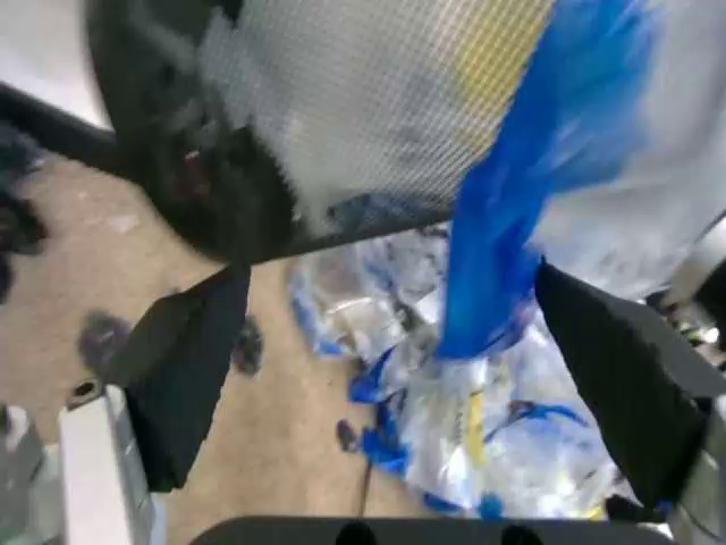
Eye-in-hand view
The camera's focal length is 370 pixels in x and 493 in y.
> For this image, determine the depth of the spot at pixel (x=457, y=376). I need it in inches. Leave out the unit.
33
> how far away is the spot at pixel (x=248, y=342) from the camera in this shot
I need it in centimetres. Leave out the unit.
60
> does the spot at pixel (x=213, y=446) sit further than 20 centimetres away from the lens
Yes.
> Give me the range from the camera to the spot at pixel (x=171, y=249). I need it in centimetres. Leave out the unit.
54
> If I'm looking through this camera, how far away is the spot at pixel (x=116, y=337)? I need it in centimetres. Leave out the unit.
42
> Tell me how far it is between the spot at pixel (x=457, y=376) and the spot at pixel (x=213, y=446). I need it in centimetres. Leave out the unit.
55
